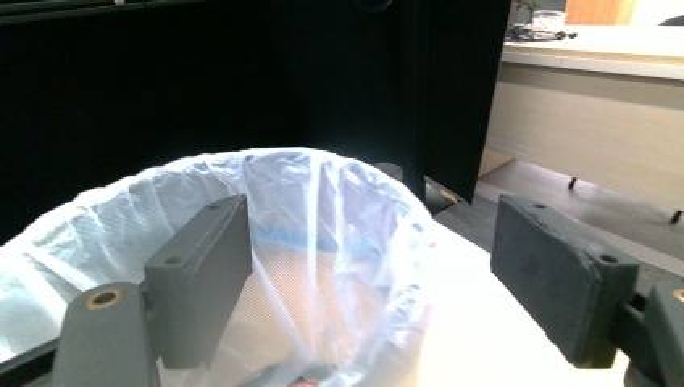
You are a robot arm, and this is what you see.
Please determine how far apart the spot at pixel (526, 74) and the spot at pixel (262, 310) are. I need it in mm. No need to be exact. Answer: 1584 millimetres
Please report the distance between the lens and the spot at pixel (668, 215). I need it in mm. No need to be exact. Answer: 1558 millimetres
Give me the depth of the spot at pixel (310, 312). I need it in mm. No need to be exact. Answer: 345 millimetres
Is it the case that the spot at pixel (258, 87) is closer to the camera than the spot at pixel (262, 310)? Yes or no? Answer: no
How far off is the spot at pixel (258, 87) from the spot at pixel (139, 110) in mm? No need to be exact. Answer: 395 millimetres
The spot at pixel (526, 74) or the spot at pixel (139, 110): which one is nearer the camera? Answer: the spot at pixel (139, 110)
